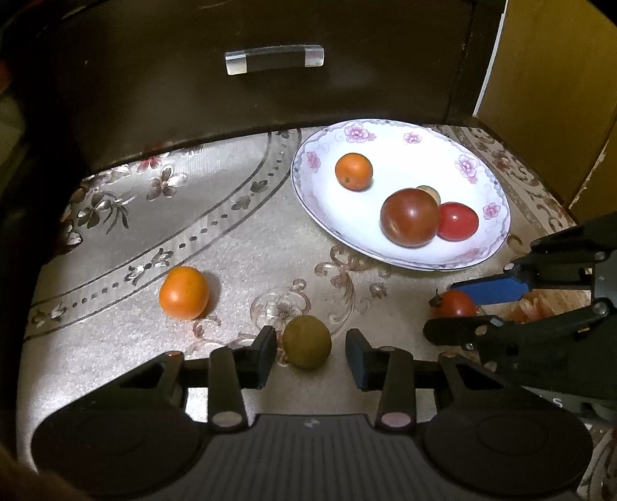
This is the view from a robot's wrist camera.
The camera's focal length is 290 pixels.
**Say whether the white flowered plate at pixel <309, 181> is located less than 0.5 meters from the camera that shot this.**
Yes

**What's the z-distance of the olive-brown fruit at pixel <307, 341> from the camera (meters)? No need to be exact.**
0.15

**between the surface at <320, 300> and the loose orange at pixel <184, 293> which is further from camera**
surface at <320, 300>

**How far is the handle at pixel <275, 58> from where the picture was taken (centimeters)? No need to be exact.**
20

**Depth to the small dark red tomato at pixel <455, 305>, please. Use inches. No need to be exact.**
6

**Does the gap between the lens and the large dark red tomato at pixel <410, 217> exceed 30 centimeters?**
No

